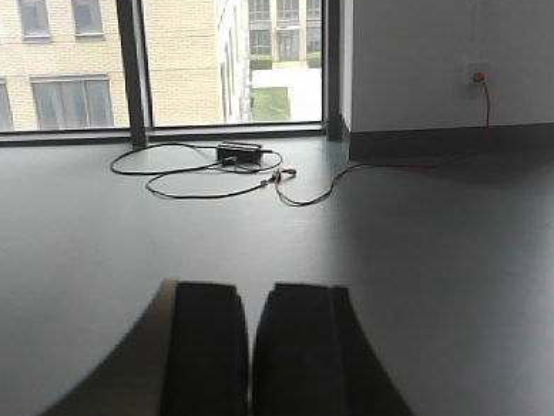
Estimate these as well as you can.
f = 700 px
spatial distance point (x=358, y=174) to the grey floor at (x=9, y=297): 128.5 cm
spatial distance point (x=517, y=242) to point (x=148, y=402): 214.4 cm
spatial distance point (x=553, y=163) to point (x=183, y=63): 154.3 cm
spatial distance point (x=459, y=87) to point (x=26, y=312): 180.4 cm
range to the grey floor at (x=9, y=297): 193.5 cm
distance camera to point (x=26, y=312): 183.8 cm
